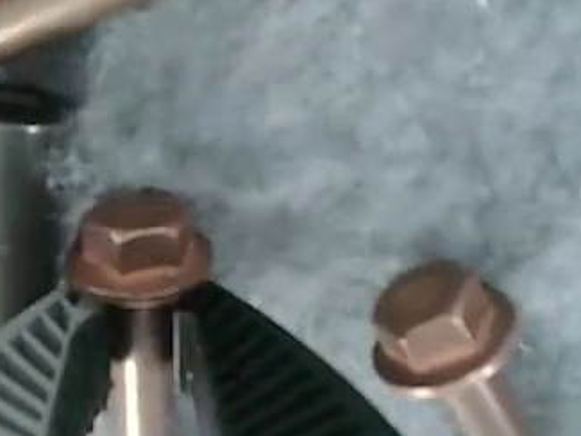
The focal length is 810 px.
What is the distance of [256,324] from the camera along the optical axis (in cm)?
11.2

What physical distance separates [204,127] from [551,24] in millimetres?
48

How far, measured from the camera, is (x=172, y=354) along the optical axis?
0.389 feet

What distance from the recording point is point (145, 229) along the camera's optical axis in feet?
0.359

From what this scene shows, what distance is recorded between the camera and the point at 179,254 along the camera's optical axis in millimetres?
112

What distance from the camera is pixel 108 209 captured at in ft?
0.377

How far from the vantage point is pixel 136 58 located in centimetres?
11.1

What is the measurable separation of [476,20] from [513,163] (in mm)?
21

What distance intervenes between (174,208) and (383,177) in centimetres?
3.1

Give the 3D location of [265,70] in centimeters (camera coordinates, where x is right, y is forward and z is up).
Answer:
(-0.3, 11.2, 2.1)

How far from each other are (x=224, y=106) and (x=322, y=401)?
43 millimetres

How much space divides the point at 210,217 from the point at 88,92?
0.026 m

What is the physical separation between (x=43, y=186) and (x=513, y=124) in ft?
0.219

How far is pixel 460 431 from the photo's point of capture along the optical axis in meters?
0.132

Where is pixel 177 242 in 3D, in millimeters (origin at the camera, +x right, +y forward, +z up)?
(-16, 111, -3)

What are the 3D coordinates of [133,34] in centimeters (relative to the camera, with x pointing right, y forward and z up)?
(-2.2, 11.0, 2.6)

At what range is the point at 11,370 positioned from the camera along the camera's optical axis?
100 millimetres

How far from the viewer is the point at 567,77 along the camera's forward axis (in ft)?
0.367
